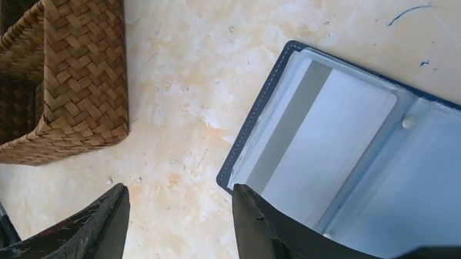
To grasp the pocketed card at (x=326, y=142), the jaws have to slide right.
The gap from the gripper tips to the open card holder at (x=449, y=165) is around 11.4 centimeters.
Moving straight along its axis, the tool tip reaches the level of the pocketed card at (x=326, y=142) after 3.4 centimeters.
